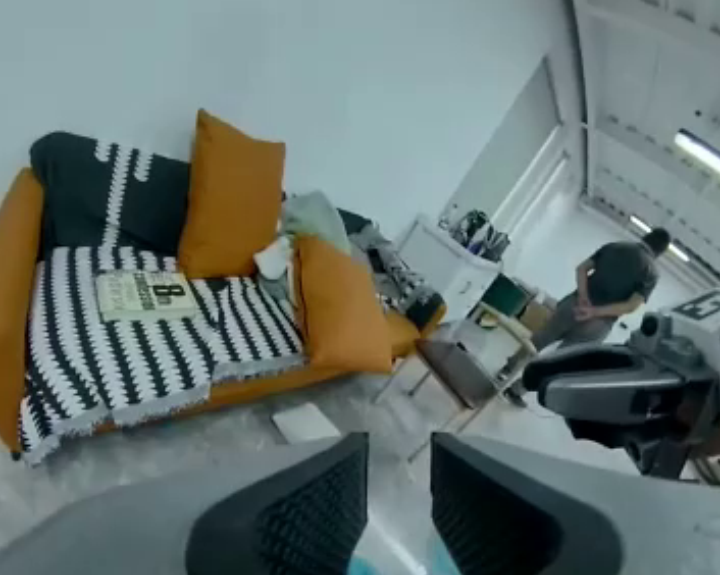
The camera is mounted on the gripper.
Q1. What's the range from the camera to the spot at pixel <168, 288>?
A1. Around 0.82 metres.

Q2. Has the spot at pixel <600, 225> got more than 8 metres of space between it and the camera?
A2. no

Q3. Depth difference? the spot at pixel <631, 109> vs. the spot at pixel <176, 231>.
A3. Something like 1.04 metres.

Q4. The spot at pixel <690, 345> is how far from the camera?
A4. It's 0.16 metres away.

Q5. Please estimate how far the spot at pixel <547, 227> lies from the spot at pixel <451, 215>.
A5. About 3.39 metres.

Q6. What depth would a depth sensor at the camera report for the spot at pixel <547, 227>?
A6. That's 4.55 metres.

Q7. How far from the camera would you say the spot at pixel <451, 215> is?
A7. Roughly 2.26 metres.

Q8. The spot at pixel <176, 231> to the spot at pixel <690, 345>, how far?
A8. I get 1.27 metres.

